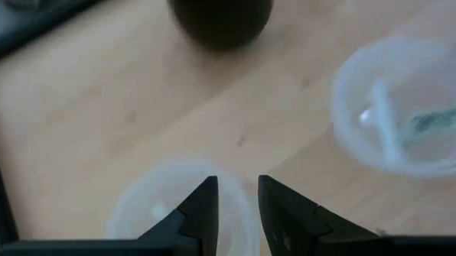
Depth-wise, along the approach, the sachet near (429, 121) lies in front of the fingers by 11.2 centimetres.
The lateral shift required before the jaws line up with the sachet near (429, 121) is 17.9 centimetres right.
